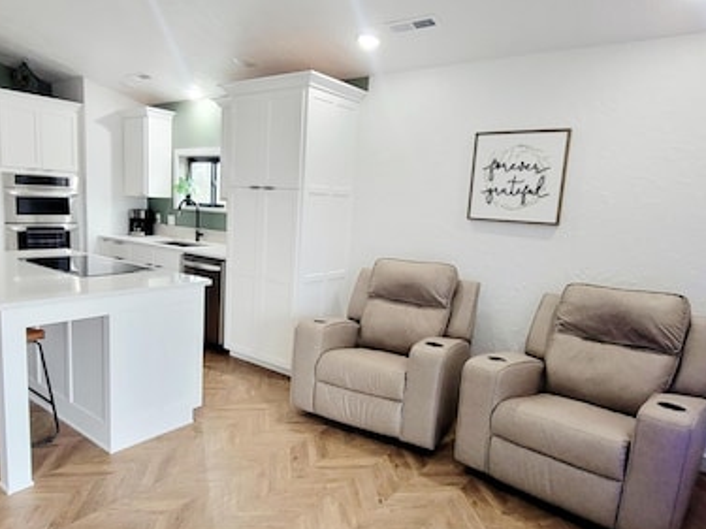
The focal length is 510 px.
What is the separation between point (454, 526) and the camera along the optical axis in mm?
2180

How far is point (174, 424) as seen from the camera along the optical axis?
278 centimetres

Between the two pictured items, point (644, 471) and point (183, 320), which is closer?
point (644, 471)

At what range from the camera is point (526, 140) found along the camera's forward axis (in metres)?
3.18

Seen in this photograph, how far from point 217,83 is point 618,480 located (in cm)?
409

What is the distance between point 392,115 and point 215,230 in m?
2.17

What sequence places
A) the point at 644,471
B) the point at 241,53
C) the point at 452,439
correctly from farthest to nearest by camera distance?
the point at 241,53
the point at 452,439
the point at 644,471

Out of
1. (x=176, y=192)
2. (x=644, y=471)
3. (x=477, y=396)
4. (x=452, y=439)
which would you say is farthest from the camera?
(x=176, y=192)

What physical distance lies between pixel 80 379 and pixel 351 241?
2.13 meters

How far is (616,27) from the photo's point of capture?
2.74 m

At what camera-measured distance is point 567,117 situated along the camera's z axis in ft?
10.1

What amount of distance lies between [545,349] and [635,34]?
5.58 feet

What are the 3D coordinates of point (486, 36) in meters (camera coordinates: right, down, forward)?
(0.76, -1.31, 3.02)

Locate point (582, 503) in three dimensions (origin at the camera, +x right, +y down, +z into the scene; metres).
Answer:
(0.94, 0.99, 2.19)

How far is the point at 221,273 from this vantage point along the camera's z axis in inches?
160

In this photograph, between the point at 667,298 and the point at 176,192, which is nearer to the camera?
the point at 667,298

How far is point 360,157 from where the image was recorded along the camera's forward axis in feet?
12.7

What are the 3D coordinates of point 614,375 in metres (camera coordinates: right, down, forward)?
(1.21, 0.52, 2.50)

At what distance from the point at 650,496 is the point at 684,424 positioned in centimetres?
31

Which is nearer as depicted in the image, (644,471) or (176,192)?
(644,471)

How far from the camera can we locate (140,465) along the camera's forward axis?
2399 millimetres

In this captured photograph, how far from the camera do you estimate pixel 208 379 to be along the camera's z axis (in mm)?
3612

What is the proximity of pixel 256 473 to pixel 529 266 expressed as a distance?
2017 millimetres
